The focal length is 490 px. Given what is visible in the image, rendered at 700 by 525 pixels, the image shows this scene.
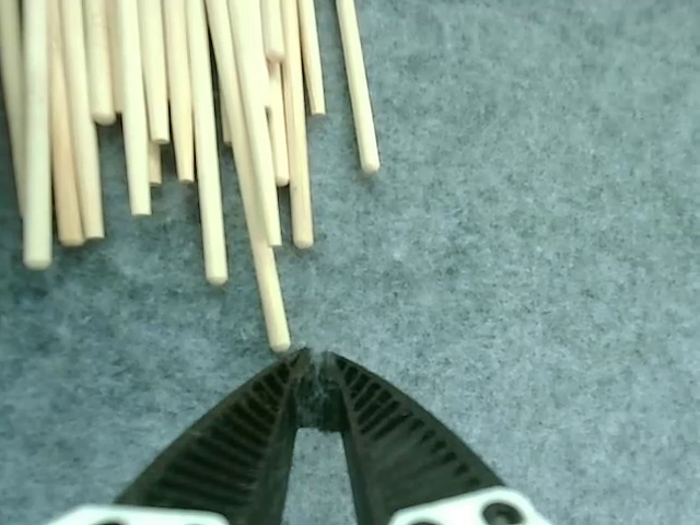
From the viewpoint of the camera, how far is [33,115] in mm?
145

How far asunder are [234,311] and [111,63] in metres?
0.09

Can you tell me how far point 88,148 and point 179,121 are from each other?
29 mm

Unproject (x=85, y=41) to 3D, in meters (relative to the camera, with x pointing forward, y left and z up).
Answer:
(0.158, 0.088, 0.071)

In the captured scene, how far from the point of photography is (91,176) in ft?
0.50

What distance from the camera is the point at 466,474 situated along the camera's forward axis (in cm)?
8.5

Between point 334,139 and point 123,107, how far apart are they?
7.1 cm

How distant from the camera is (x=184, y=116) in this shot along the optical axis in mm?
161

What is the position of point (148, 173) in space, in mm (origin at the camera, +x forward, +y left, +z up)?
(156, 67, 28)

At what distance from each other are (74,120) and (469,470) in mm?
149

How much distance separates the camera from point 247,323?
0.17m

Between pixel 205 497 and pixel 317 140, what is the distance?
130 mm

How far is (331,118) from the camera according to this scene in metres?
0.18

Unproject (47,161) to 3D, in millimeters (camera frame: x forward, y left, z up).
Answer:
(144, 91, 30)

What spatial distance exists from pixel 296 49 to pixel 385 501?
0.15m

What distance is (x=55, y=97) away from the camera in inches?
5.93

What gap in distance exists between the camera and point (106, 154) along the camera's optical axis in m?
0.16

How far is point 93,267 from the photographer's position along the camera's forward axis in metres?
0.16
